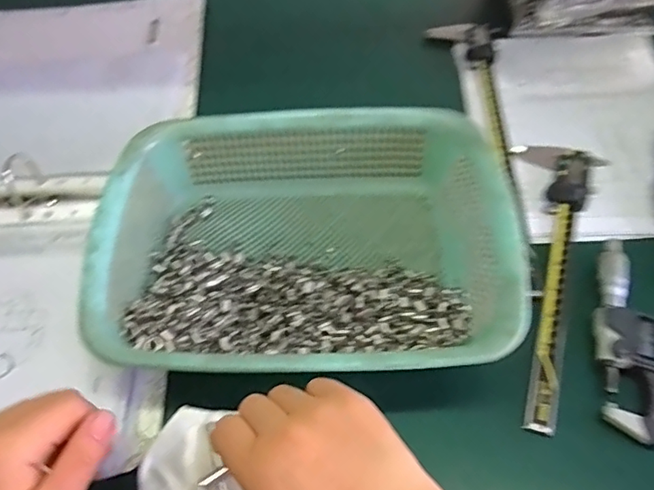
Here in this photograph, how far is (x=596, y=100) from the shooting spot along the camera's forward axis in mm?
553

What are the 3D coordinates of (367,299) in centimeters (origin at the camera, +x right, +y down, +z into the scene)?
(3.1, 4.2, 39.6)

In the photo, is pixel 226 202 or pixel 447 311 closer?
pixel 447 311

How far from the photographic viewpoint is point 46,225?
0.450 m

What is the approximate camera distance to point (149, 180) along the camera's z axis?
1.474 ft

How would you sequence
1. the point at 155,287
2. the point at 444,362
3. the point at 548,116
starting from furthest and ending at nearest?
1. the point at 548,116
2. the point at 155,287
3. the point at 444,362

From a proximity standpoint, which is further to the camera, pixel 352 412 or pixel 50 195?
pixel 50 195

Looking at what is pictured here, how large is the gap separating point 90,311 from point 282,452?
0.569 ft

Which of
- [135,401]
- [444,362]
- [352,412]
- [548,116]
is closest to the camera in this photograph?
[352,412]

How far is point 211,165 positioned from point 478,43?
35.1cm

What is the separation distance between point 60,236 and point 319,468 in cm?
32.9

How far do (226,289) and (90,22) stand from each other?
1.518 ft

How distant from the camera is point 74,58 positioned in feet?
2.025

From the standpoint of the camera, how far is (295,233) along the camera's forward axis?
463 millimetres

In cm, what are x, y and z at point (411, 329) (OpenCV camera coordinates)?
(6.1, 6.2, 37.8)

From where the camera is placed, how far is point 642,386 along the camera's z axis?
374 millimetres

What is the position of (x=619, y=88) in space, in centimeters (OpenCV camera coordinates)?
(30.7, -16.5, 55.6)

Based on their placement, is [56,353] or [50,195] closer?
[56,353]

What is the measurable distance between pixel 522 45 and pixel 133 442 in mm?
575

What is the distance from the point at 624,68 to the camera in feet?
1.857

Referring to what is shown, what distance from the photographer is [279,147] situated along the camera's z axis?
0.455 meters

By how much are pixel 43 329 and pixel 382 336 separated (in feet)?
0.860

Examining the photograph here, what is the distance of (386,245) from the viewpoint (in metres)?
0.453
